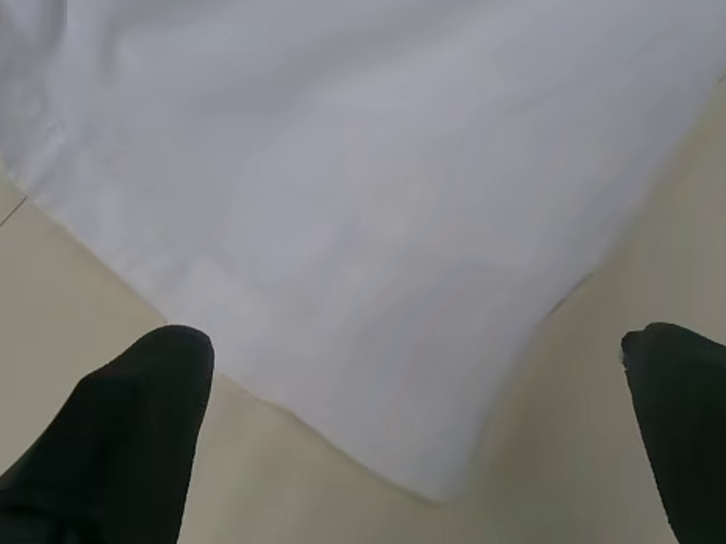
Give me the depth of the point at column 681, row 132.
21.5 centimeters
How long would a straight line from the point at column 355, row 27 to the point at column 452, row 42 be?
3.8 centimeters
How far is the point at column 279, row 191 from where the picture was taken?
22.7 centimeters
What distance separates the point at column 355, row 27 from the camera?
23.9 centimeters
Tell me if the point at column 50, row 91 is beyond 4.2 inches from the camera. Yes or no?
Yes
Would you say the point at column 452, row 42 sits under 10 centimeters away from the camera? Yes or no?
No
